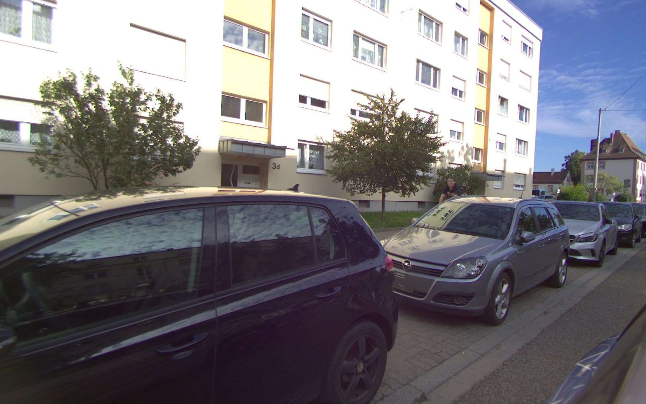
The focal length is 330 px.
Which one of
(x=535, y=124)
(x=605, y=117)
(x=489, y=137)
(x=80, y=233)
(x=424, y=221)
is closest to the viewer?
(x=80, y=233)

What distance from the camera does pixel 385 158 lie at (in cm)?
1198

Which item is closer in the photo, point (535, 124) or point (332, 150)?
point (332, 150)

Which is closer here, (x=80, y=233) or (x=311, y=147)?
(x=80, y=233)

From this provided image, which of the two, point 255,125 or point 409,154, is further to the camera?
point 255,125

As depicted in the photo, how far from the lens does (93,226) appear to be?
1.41 meters

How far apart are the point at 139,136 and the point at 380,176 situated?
26.3ft

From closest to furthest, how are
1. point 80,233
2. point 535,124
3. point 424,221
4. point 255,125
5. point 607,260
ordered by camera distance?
point 80,233
point 424,221
point 607,260
point 255,125
point 535,124

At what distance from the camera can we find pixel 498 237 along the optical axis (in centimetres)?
428

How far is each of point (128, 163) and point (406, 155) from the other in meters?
8.94

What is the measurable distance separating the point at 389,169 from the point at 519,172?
837 inches

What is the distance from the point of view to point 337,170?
40.4 ft

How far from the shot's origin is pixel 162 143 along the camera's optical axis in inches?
370

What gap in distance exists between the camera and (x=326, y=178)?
50.9ft

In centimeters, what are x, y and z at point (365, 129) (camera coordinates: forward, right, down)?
(1226, 171, -241)

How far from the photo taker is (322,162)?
1599 centimetres

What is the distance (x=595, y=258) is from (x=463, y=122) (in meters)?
16.8

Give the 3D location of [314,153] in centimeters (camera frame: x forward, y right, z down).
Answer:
(1566, -19, -201)

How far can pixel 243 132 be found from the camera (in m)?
13.3

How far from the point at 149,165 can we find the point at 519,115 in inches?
1136

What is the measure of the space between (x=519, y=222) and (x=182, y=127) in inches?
361

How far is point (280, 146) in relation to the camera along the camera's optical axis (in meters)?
12.5

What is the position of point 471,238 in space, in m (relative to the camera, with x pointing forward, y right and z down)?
(4.32, 1.98, 0.50)
